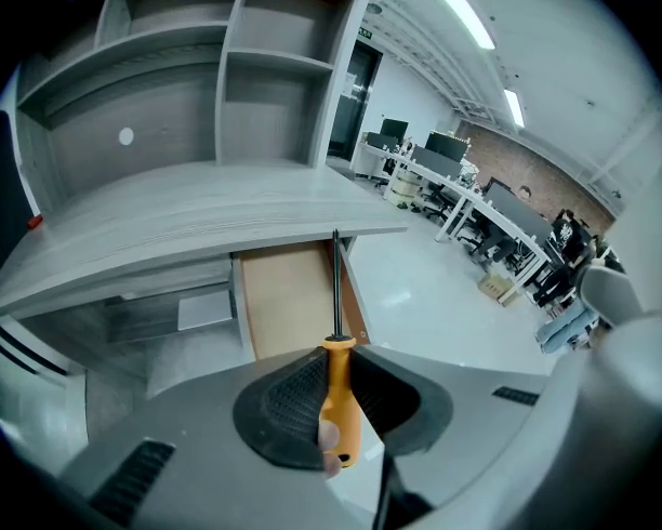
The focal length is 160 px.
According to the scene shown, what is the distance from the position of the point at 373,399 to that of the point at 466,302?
1729 millimetres

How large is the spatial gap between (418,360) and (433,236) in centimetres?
243.6

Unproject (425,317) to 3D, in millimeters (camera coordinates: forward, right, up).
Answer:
(1043, 681, -381)

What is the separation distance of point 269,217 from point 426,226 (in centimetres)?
261.3

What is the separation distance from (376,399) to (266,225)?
18.8cm

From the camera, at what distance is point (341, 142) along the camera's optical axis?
9.040 ft

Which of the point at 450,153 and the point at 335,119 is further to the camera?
the point at 335,119

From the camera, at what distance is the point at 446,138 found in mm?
1506

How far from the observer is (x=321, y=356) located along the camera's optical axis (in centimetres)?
9.6

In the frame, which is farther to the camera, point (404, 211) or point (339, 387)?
point (404, 211)

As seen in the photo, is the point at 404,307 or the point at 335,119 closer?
the point at 404,307

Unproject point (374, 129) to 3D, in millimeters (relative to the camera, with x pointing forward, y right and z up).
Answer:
(2640, 863, 2730)

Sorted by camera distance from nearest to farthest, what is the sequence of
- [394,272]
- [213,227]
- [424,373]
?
1. [424,373]
2. [213,227]
3. [394,272]

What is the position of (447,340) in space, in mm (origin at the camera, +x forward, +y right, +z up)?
(938, 817, -533)

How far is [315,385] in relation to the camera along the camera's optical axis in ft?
0.268

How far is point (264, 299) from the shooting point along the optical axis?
269 millimetres

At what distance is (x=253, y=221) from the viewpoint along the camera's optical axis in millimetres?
180

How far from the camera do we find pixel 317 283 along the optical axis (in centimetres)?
31.8

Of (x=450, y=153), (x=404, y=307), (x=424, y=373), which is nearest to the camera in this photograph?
(x=424, y=373)

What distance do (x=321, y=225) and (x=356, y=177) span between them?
11.847ft

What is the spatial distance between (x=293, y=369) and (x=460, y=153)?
2.518 metres

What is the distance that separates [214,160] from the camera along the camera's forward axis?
0.352m

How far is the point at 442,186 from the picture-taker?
7.431 ft
